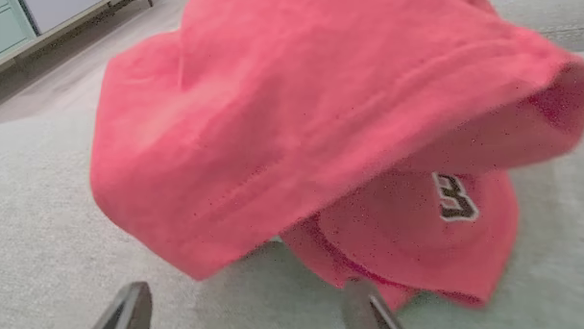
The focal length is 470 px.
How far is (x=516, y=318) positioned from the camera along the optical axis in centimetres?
14.2

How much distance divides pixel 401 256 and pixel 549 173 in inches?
3.39

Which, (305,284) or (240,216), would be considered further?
(305,284)

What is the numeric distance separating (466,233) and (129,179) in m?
0.104

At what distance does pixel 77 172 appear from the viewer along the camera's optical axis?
0.313 metres

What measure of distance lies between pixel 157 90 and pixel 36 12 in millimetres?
2418

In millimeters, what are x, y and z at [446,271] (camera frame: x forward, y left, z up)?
(148, -47, -33)

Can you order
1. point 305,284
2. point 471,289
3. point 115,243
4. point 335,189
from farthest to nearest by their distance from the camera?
point 115,243, point 305,284, point 471,289, point 335,189

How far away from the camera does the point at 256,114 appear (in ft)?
0.426

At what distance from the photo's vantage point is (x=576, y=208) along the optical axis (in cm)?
17.8

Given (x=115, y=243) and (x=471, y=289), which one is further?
(x=115, y=243)

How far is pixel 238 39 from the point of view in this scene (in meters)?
0.142

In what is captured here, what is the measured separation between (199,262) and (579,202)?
0.138 m

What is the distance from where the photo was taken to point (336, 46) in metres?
0.131

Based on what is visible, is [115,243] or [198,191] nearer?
[198,191]

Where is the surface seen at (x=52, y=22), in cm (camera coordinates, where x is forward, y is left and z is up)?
(227.5, 112.8, 66.6)

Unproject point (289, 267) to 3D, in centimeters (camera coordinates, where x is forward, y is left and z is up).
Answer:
(18.1, 0.1, -4.0)

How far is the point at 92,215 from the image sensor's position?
0.253m

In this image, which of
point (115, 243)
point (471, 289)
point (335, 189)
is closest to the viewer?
point (335, 189)

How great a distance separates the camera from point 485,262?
152mm

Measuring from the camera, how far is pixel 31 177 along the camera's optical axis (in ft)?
1.079

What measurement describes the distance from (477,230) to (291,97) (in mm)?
75

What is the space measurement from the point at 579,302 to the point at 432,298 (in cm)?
4.1
